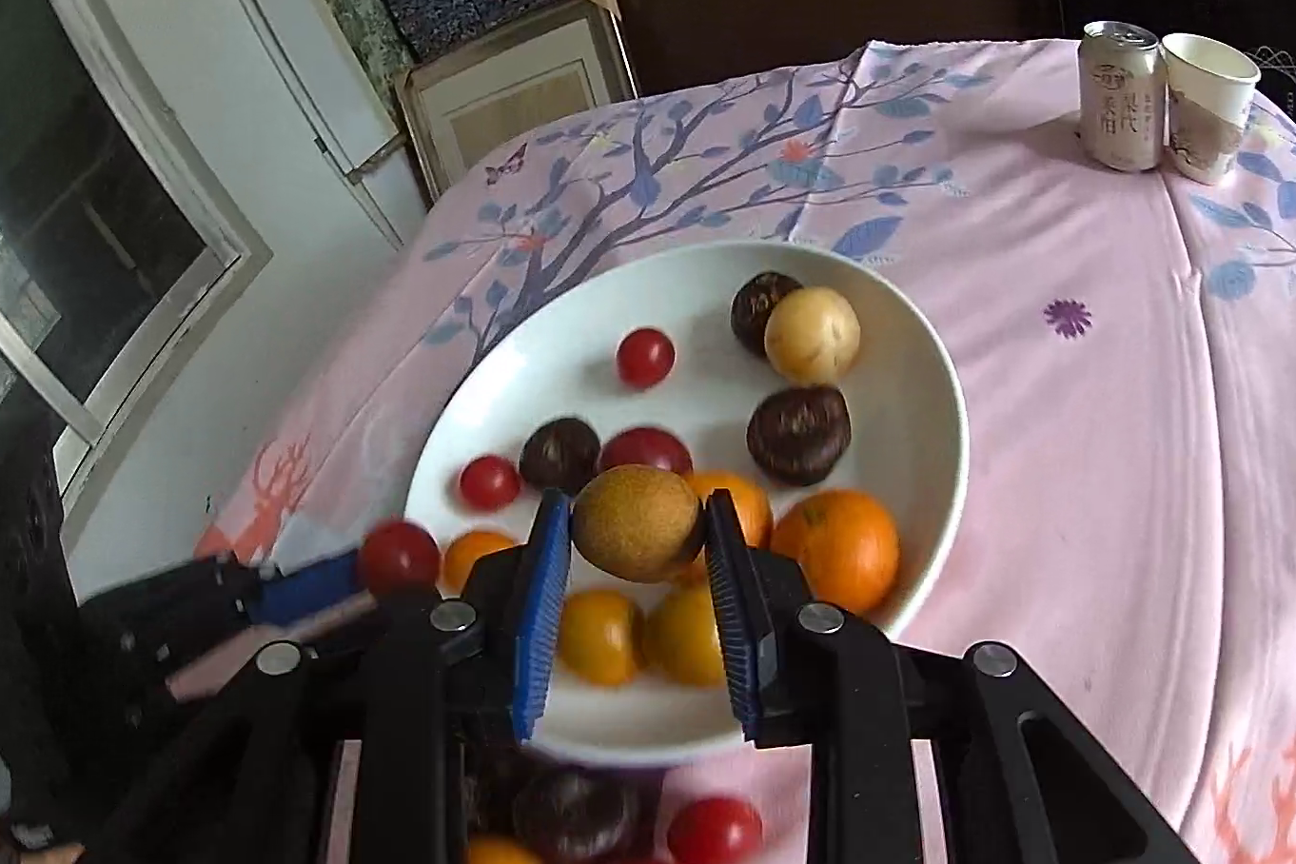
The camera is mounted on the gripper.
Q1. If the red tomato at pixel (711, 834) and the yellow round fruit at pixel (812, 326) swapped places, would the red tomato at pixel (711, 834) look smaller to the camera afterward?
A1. yes

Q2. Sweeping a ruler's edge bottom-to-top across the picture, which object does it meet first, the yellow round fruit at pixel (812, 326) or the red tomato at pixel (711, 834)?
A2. the red tomato

